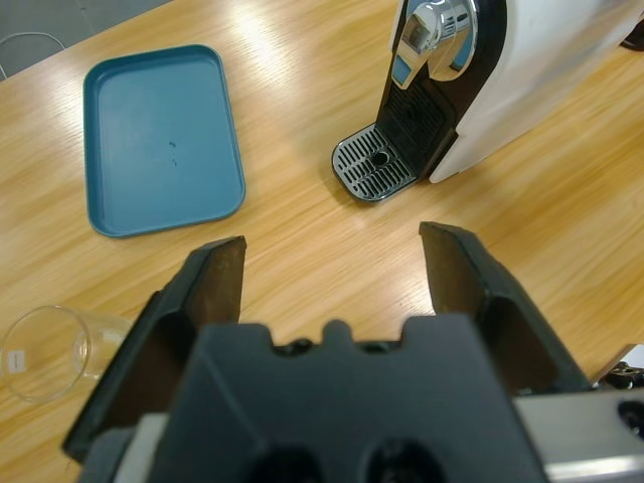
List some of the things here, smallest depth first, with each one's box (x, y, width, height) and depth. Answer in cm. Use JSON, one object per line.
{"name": "white coffee machine", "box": [332, 0, 312, 201], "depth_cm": 20.6}
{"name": "clear glass cup", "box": [0, 306, 131, 97], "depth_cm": 29.5}
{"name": "blue tray", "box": [85, 45, 161, 192], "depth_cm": 34.9}

